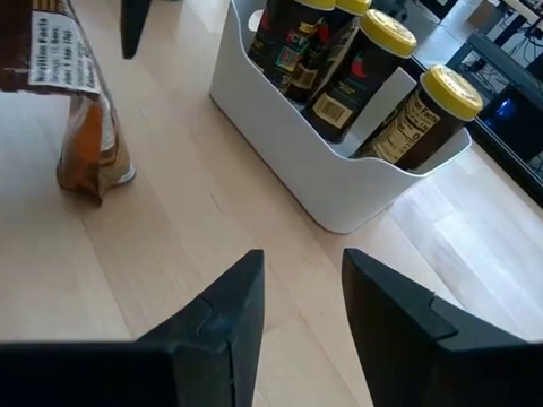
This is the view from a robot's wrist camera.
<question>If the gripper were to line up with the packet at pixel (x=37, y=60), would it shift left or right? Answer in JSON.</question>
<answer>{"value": "left"}</answer>
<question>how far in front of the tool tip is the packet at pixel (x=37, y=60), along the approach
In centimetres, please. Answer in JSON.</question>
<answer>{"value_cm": 5.3}</answer>
